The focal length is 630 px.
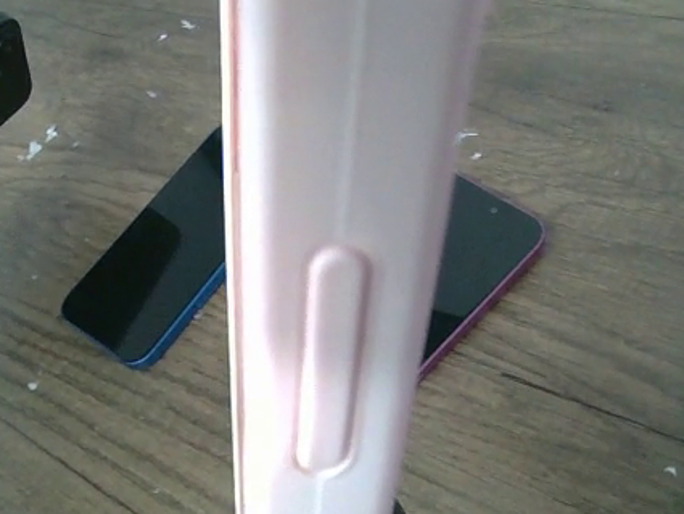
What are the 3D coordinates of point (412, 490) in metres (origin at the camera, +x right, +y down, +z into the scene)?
(0.028, 0.091, 0.240)

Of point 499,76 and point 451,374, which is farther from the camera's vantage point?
point 499,76

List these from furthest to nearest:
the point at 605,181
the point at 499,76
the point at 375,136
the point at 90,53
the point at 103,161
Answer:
1. the point at 90,53
2. the point at 103,161
3. the point at 499,76
4. the point at 605,181
5. the point at 375,136

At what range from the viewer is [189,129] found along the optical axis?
39.4cm

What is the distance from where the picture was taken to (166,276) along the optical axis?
320 millimetres

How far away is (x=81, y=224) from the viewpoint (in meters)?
0.368

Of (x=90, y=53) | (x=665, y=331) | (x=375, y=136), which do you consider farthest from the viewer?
(x=90, y=53)

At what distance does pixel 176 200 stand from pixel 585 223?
0.694 ft

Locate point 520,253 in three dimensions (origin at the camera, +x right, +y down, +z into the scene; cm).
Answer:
(7.8, -0.1, 27.9)

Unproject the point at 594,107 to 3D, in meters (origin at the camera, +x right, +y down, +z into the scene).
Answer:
(0.129, -0.076, 0.332)

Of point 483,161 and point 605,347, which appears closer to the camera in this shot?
point 605,347

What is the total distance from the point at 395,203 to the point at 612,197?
28.9 cm

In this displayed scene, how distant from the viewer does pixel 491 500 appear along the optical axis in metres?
0.232

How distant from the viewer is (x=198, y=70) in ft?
1.401

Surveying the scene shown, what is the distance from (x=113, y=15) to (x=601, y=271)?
0.409m

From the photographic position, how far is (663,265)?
0.272m

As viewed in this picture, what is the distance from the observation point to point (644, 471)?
226 millimetres

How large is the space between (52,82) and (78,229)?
0.156m

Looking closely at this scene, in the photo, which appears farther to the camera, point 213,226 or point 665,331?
point 213,226

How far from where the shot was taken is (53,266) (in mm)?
353

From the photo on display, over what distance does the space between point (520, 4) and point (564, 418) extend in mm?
261

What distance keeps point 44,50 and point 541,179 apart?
1.276 ft

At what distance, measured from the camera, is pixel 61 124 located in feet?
1.403
